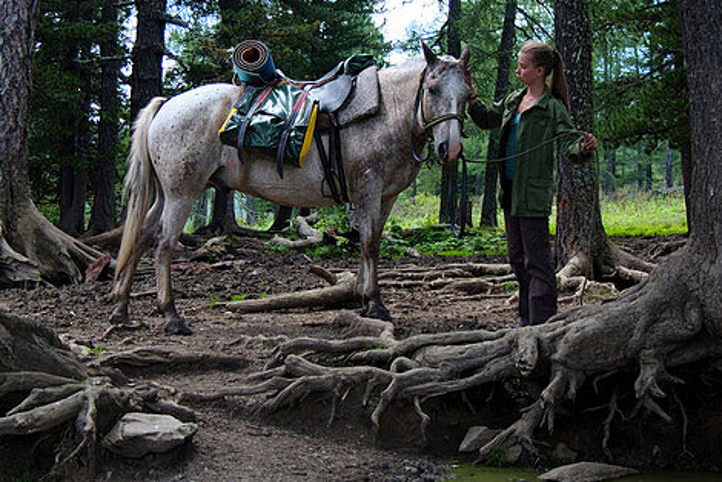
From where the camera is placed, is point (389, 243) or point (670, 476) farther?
point (389, 243)

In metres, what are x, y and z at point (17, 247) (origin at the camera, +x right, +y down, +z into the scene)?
(-4.50, 0.08, 12.23)

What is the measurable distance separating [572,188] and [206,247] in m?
7.60

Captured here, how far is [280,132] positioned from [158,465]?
4.49 m

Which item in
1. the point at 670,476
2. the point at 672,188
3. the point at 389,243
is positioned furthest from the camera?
the point at 672,188

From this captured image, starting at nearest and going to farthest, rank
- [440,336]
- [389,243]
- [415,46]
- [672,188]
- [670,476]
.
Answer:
[670,476] < [440,336] < [389,243] < [415,46] < [672,188]

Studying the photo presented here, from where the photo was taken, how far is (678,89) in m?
20.5

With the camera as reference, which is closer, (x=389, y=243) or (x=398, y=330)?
(x=398, y=330)

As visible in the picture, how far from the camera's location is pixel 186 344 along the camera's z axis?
322 inches

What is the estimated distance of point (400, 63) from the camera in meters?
9.31

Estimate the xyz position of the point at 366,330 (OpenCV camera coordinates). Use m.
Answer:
(0.04, 0.74, 7.96)

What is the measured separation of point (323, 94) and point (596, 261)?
151 inches

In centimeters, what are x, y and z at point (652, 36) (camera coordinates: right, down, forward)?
(641, -455, 2106)

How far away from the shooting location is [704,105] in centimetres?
607

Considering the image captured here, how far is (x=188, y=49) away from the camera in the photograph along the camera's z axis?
28.1m

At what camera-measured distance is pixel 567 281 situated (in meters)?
10.5

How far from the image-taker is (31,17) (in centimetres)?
1306

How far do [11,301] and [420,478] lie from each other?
6.83 m

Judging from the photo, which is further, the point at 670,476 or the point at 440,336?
the point at 440,336

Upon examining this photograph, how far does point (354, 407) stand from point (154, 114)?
4529mm

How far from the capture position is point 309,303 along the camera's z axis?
1038 centimetres

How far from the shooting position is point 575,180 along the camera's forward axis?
11.0 m

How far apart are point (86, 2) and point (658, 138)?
518 inches
